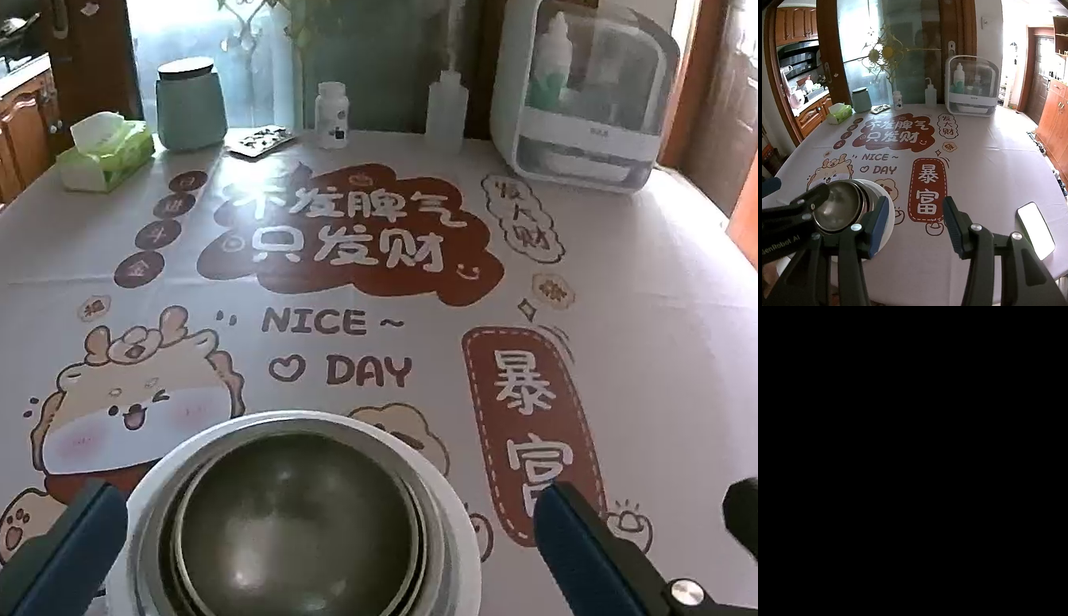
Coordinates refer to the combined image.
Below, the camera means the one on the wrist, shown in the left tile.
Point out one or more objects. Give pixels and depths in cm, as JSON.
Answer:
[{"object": "tissue pack", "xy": [106, 155], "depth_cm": 58.5}, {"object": "squeeze bottle", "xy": [446, 107], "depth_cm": 71.0}, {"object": "white storage box", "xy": [587, 91], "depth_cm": 62.1}, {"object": "pill bottle", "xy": [333, 115], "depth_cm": 68.6}, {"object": "green canister", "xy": [191, 103], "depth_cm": 66.0}]

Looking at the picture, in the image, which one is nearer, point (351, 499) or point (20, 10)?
point (351, 499)

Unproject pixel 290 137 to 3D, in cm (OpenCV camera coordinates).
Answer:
(-13.7, -27.7, 74.7)

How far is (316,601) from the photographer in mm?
185

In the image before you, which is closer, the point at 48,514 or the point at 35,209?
the point at 48,514

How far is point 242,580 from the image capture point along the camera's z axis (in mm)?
187

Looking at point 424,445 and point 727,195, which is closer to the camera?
point 424,445

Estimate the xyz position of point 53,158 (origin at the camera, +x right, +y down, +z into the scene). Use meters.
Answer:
(-1.345, -0.668, 1.664)

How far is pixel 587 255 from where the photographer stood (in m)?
0.56

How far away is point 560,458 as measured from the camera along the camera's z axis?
34.5cm

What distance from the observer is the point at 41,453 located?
29.9 cm

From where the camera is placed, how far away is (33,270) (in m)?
0.47

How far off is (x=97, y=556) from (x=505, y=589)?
10.44 inches

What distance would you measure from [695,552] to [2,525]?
52.1 cm

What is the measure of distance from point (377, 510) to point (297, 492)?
0.131ft

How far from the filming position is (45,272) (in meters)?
0.47

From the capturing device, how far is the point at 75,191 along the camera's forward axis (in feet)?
2.01

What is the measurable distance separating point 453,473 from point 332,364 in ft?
0.44
